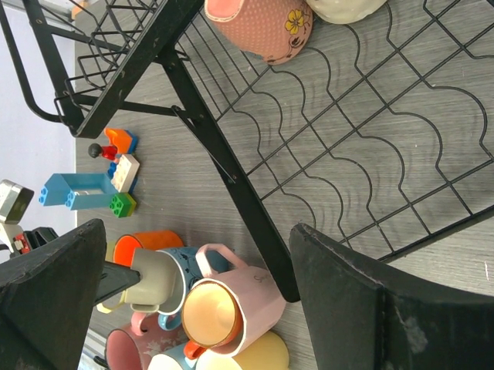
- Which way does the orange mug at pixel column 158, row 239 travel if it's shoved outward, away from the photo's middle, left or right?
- Left.
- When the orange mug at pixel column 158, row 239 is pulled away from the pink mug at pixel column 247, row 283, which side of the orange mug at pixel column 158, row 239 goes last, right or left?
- Right.
